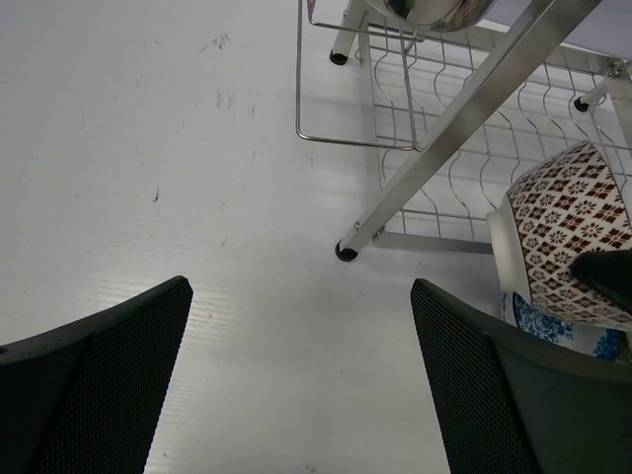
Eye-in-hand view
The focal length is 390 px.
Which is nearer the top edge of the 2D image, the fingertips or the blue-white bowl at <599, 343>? The fingertips are nearer the top of the 2D image than the blue-white bowl at <599, 343>.
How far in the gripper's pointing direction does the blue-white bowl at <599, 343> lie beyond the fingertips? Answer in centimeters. Around 8.2 cm forward.
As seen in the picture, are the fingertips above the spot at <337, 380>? Yes.
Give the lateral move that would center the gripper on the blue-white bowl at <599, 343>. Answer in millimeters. About 284 mm to the right.
